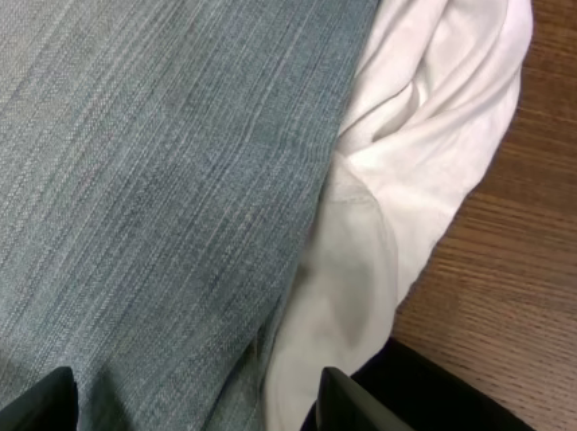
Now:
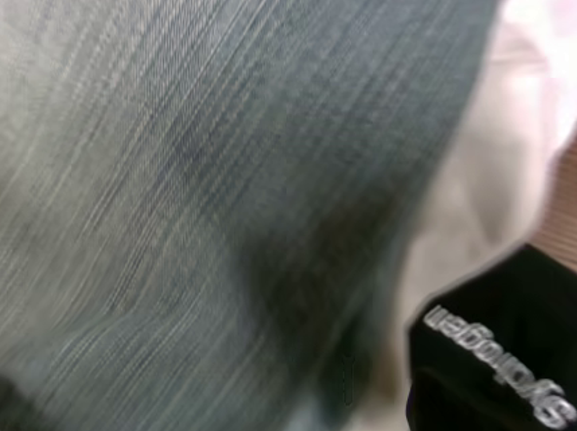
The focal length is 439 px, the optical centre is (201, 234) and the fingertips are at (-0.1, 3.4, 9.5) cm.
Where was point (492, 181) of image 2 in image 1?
[351, 297]
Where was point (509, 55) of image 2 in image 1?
[346, 197]
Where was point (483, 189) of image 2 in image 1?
[344, 304]
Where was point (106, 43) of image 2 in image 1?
[13, 199]
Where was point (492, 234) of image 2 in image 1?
[352, 340]
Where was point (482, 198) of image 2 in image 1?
[343, 311]
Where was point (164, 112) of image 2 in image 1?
[60, 248]
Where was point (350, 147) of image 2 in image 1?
[212, 272]
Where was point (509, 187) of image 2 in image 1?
[363, 302]
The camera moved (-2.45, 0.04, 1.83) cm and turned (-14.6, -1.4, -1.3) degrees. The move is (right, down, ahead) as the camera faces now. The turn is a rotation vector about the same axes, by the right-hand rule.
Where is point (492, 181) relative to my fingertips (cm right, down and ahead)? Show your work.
In image 1: (351, 297)
Lens distortion: small
Corrected for the turn = (351, 297) rotated by (14.6, 1.4, 1.3) degrees = (362, 188)
Parallax in x = 362 - 492 = -130 px
Pixels from centre = 362 - 201 = 161 px
Depth = (focal length * move right - pixels from centre * move ahead) / parallax = (439 * (-2.45) - 161 * 1.83) / (-130) = (-1075.55 - 294.63) / (-130) = -1370.18 / (-130) = 10.5 cm
Right of the camera = (x - centre x) * depth / focal length = (492 - 201) * 10.5 / 439 = 7.0 cm
Down from the camera = (y - centre y) * depth / focal length = (181 - 234) * 10.5 / 439 = -1.3 cm
From the fingertips = (right, down, depth) - fingertips = (7.0, -1.3, 10.5) - (-0.1, 3.4, 9.5) = (7.1, -4.7, 1.0) cm
Between the fingers? no
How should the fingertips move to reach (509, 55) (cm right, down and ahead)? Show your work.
In image 1: (346, 197)
Lens distortion: small
Corrected for the turn = (346, 197) rotated by (14.6, 1.4, 1.3) degrees = (369, 82)
Parallax in x = 369 - 509 = -140 px
Pixels from centre = 369 - 201 = 168 px
Depth = (focal length * move right - pixels from centre * move ahead) / parallax = (439 * (-2.45) - 168 * 1.83) / (-140) = (-1075.55 - 307.44) / (-140) = -1382.99 / (-140) = 9.9 cm
Right of the camera = (x - centre x) * depth / focal length = (509 - 201) * 9.9 / 439 = 6.9 cm
Down from the camera = (y - centre y) * depth / focal length = (55 - 234) * 9.9 / 439 = -4.0 cm
From the fingertips = (right, down, depth) - fingertips = (6.9, -4.0, 9.9) - (-0.1, 3.4, 9.5) = (7.0, -7.4, 0.4) cm
Between the fingers? no
